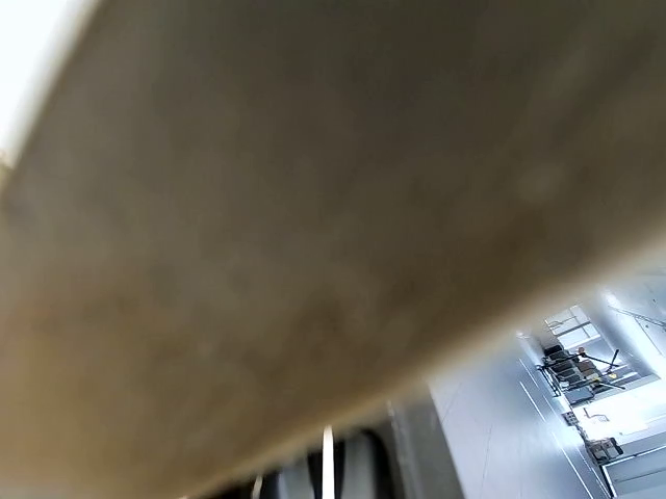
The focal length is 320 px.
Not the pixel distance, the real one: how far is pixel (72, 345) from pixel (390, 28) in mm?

93 mm.

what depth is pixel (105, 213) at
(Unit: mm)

72 mm.

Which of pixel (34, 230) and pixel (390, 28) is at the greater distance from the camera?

Pixel (34, 230).

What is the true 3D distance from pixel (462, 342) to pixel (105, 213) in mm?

82 mm.

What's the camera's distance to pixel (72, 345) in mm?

74 mm.

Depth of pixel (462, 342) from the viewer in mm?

63 mm.

